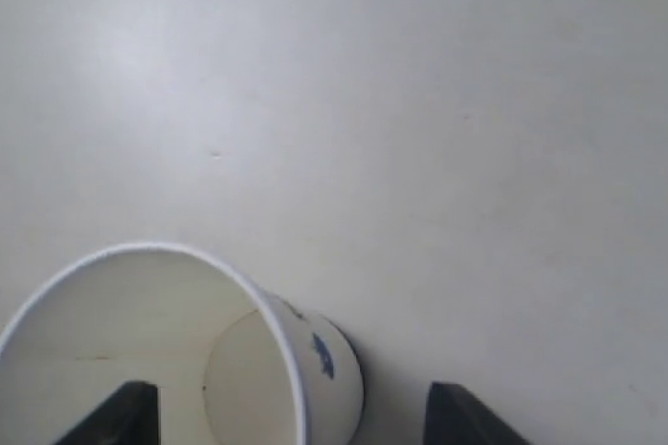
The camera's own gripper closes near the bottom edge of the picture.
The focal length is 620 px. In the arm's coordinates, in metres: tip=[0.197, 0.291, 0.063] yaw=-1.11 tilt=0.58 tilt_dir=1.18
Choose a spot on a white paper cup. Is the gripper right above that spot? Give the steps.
White paper cup: pixel (255, 375)
Going straight down, the gripper lands at: (326, 411)
Gap right in the picture ≈ -0.042 m
Gap up in the picture ≈ 0.000 m
Picture right, in the arm's axes = (cos(yaw), sin(yaw)) = (cos(-1.11), sin(-1.11)) = (0.445, -0.896)
Picture up, in the arm's axes = (-sin(yaw), cos(yaw)) = (0.896, 0.445)
Move = gap right · picture right + gap up · picture up = -0.042 · (0.445, -0.896) + 0.000 · (0.896, 0.445) = (-0.019, 0.038) m
Target = tip + move = (0.197, 0.291) + (-0.019, 0.038) = (0.178, 0.329) m
Distance to move = √((-0.019)² + 0.038²) = 0.042 m
Lined up (within 0.02 m)? 0.042 ≥ 0.02, so no
